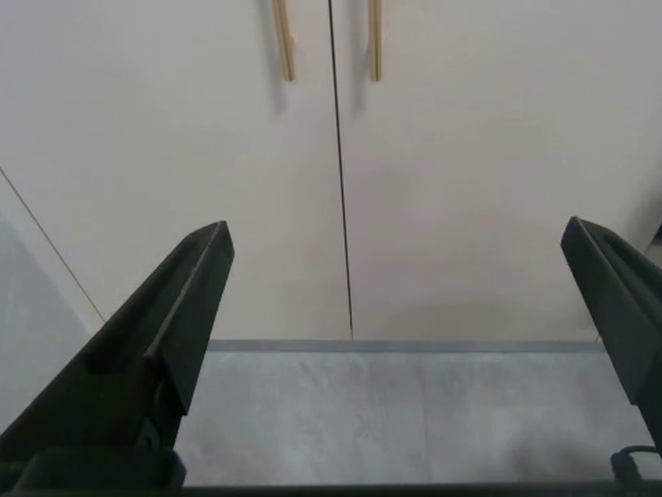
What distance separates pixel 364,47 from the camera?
approximately 0.397m
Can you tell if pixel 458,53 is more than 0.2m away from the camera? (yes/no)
yes
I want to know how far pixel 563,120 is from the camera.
approximately 0.430m
